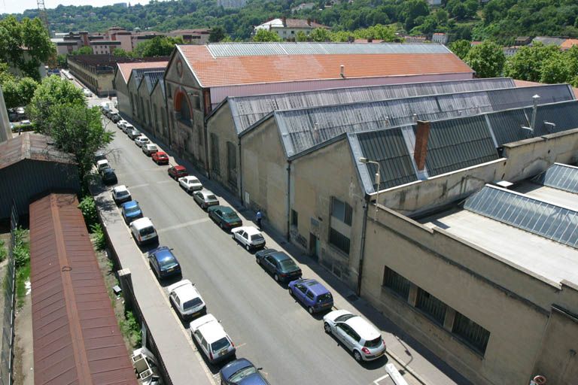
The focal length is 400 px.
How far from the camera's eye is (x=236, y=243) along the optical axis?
3228cm

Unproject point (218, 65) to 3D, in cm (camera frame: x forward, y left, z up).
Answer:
(4469, 794, 1440)

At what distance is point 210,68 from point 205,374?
3339cm

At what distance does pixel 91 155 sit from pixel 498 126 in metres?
37.2

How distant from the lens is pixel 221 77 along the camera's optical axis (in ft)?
142

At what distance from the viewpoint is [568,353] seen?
14.9 meters

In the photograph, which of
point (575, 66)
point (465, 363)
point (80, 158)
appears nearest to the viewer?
point (465, 363)

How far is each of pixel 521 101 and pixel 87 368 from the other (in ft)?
148

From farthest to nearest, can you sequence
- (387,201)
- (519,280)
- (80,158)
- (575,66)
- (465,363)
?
1. (575,66)
2. (80,158)
3. (387,201)
4. (465,363)
5. (519,280)

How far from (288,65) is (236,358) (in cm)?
3700

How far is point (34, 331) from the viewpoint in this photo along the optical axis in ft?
66.5

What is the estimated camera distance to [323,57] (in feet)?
172

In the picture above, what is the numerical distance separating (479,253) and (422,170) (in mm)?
8708

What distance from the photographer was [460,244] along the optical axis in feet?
60.5

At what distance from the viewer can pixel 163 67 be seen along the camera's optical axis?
77688 millimetres

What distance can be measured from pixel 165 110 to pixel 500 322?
49016mm

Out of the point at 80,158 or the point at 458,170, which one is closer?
the point at 458,170

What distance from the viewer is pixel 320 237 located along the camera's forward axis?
1121 inches

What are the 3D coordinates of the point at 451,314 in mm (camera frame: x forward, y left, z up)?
(19906, -8155, -6149)

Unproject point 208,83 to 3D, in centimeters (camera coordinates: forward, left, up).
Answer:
(4212, 861, 1165)

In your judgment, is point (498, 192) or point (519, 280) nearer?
point (519, 280)

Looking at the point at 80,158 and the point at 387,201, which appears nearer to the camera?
the point at 387,201

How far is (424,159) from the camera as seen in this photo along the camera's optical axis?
25.5m
